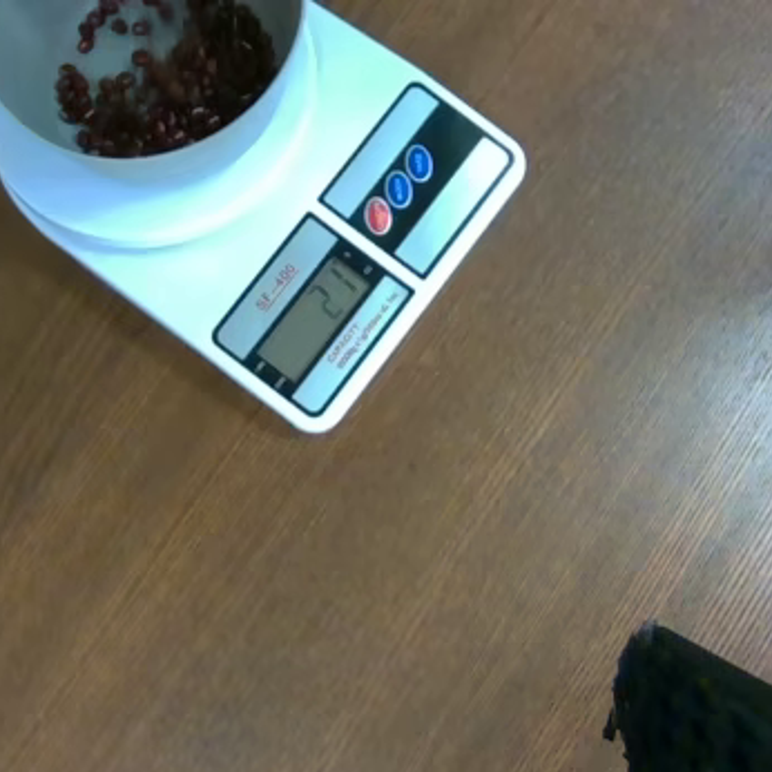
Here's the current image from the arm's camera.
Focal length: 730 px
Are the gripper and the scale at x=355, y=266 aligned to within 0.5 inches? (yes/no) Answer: No
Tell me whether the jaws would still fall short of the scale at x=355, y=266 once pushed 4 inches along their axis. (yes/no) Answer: Yes
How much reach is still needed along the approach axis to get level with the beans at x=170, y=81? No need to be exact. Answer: It's 10 inches.
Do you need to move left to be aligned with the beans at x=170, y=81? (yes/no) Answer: Yes
